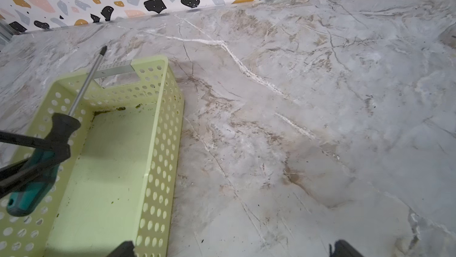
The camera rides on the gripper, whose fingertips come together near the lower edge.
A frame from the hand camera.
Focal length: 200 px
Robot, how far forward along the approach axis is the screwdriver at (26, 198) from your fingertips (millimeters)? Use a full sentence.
The approach depth from the fingertips to the screwdriver at (26, 198) is about 108 millimeters.
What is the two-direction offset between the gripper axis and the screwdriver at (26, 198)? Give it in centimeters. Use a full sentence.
The sideways and vertical offset from the gripper's axis to the screwdriver at (26, 198) is 22.3 centimeters to the left and 6.9 centimeters down.
